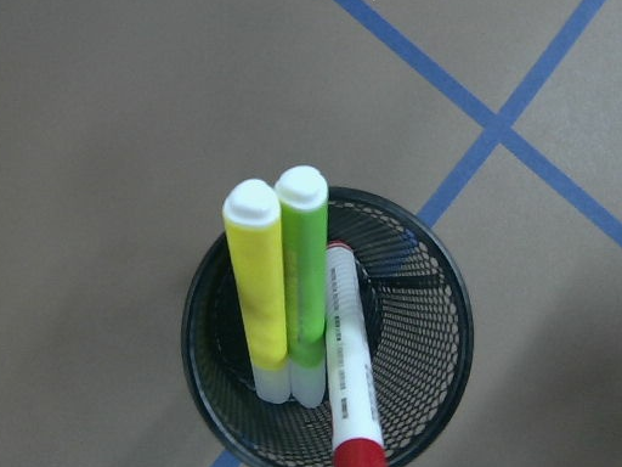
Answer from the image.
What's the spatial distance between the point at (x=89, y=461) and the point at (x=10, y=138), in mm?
151
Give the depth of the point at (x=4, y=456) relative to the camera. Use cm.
24.4
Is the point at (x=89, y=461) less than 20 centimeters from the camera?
no
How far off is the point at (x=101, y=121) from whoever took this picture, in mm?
261
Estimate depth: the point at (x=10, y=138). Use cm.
25.5
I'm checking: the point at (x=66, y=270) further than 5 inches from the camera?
yes
